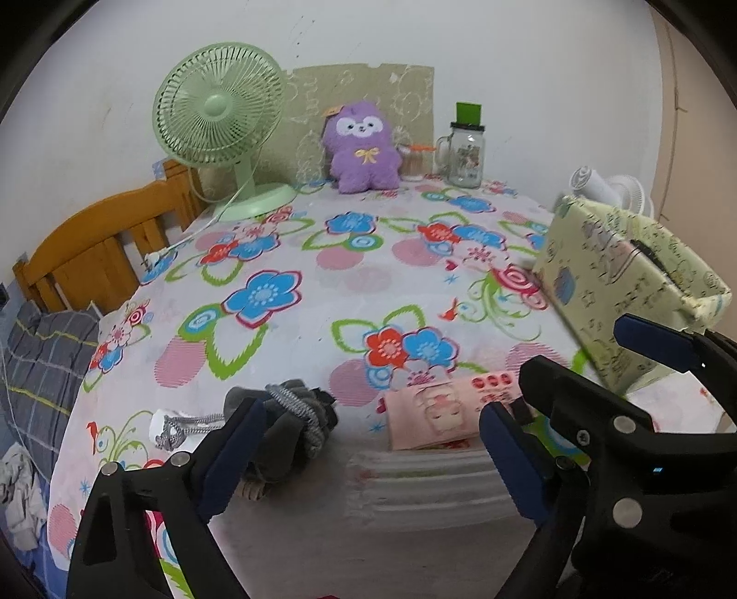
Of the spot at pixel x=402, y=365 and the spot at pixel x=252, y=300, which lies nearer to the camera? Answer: The spot at pixel x=402, y=365.
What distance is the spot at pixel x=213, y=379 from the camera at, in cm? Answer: 19.0 centimeters.
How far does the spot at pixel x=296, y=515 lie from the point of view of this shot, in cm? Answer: 12.1 centimeters.
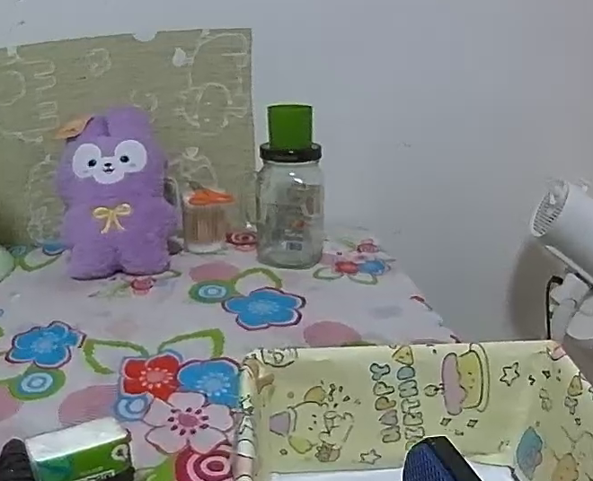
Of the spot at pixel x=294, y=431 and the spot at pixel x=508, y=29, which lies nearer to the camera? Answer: The spot at pixel x=294, y=431.
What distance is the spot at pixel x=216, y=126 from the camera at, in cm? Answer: 73.6 centimeters.
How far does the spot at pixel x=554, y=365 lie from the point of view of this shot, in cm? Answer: 30.5 centimeters.
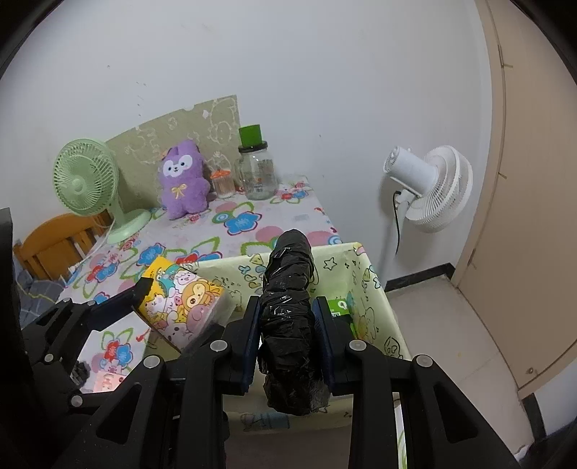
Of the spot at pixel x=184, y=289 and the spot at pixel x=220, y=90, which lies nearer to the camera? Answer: The spot at pixel x=184, y=289.
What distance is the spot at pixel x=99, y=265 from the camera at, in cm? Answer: 42.8 centimeters.
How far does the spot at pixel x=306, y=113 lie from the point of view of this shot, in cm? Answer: 56.6 centimeters.
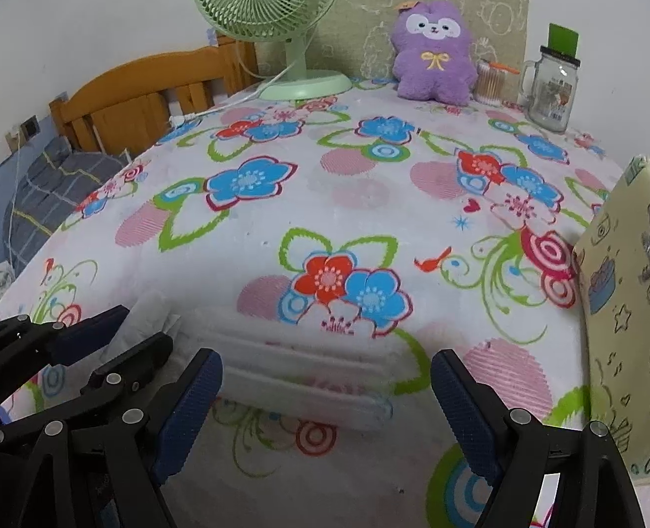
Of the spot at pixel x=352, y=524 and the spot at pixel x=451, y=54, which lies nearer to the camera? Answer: The spot at pixel x=352, y=524.
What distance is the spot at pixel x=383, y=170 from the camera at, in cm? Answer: 26.3 centimeters.
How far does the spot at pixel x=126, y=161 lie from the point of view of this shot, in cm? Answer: 79.3 centimeters.
